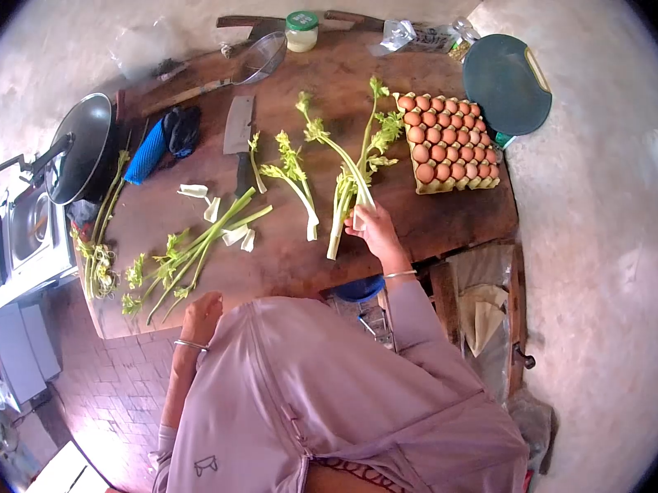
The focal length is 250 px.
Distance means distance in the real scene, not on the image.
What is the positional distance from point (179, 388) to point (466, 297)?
2.430 feet

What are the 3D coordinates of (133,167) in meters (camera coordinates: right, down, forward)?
(-0.473, -0.195, 0.455)

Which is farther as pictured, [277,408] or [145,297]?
[145,297]

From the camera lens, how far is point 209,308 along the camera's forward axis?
393 mm

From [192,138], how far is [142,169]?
148mm

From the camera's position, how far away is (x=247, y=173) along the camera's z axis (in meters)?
0.55

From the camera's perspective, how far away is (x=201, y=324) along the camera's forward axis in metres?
0.36

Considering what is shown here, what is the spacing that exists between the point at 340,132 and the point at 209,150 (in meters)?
0.32

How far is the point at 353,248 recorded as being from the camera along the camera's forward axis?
1.940 ft

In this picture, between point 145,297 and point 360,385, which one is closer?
point 360,385

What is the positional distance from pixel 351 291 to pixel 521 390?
0.94m

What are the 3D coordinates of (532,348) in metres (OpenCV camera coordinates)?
(0.818, 0.406, 0.706)

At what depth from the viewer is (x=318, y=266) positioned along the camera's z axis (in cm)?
58.0

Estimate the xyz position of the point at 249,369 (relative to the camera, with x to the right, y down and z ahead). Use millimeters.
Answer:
(-92, 143, 259)

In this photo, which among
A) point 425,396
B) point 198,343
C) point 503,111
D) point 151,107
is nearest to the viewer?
point 425,396

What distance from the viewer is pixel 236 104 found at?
0.54m

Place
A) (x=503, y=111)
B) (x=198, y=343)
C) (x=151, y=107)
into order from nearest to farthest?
1. (x=198, y=343)
2. (x=151, y=107)
3. (x=503, y=111)

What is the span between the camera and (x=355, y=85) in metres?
0.59

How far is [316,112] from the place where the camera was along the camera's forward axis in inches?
22.44

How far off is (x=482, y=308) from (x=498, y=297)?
0.09 m

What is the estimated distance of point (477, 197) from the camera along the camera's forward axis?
2.170 ft

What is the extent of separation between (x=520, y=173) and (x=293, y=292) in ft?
2.60

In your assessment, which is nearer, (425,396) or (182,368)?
(425,396)
